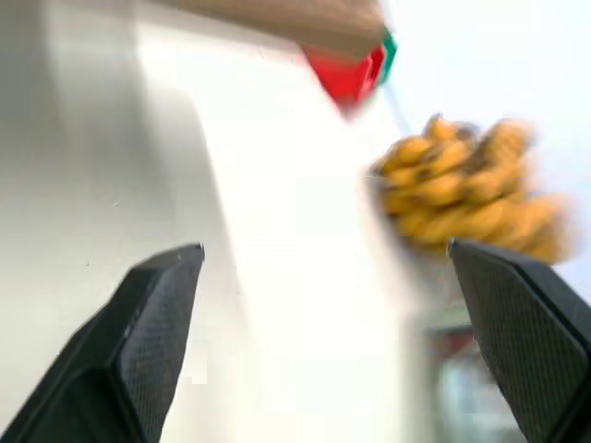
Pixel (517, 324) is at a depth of 71 millimetres.
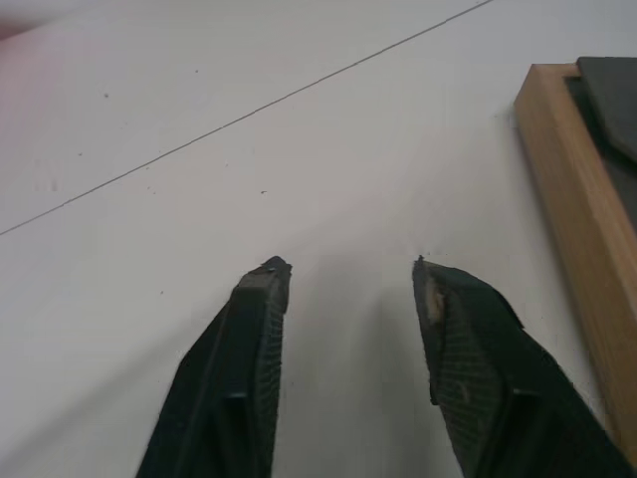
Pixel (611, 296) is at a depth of 97 millimetres.
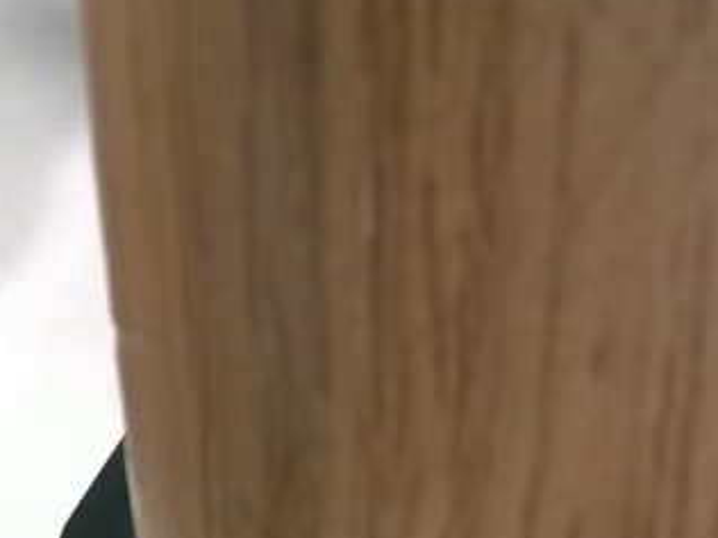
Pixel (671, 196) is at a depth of 49 millimetres.
